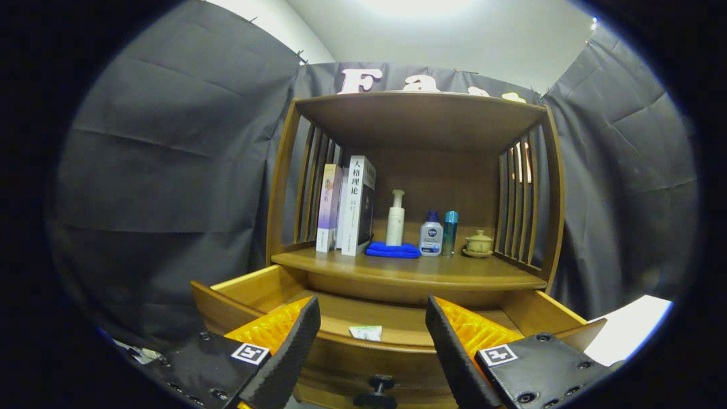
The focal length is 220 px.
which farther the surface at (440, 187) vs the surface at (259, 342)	The surface at (440, 187).
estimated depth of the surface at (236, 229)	809 mm.
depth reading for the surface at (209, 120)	707 mm.
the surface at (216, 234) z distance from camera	741 mm.
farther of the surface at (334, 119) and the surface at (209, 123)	The surface at (209, 123).
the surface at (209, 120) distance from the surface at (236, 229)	564 mm.
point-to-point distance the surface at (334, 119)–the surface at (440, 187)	397 mm.
